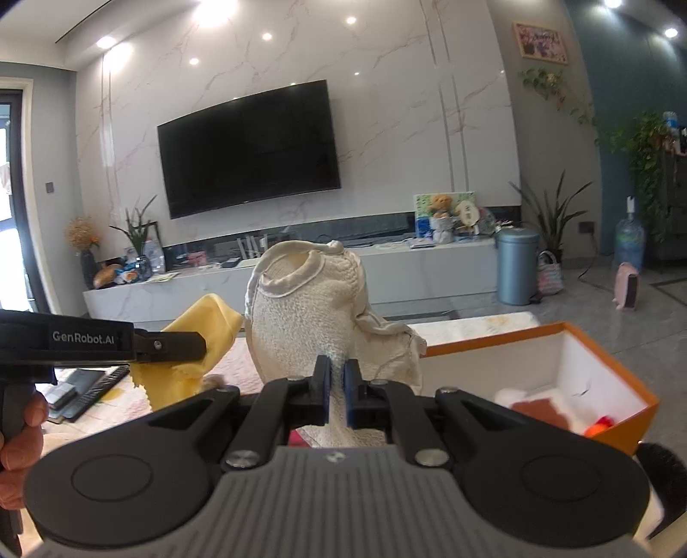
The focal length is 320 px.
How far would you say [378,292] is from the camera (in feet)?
6.008

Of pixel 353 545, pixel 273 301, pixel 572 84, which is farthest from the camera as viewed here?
pixel 572 84

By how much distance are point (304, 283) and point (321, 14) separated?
2.226 m

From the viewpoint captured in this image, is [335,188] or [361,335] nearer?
[361,335]

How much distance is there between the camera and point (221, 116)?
1682mm

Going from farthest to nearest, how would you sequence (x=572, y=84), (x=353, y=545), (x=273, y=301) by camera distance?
(x=572, y=84), (x=273, y=301), (x=353, y=545)

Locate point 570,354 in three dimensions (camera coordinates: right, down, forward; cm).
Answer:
(32.6, 9.1, 36.1)

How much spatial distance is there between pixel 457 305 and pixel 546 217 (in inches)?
36.94

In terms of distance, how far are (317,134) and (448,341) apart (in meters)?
1.509

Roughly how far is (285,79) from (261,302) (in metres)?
2.038

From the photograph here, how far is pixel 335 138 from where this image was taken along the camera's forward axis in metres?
1.787

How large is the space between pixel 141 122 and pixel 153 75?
37.8 cm

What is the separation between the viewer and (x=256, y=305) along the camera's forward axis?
151 millimetres

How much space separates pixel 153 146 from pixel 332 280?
240.9 centimetres

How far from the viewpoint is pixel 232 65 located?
164.9 centimetres

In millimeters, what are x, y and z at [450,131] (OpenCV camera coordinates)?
(678, -971, 1705)

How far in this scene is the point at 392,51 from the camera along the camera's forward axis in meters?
1.556

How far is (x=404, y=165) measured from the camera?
1.809m

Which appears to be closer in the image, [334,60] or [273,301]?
[273,301]

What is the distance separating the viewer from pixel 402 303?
1.834 meters

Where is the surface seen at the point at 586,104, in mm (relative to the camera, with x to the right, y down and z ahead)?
(1751, -1314, 1470)

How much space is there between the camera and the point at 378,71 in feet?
5.306

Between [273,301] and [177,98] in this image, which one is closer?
[273,301]
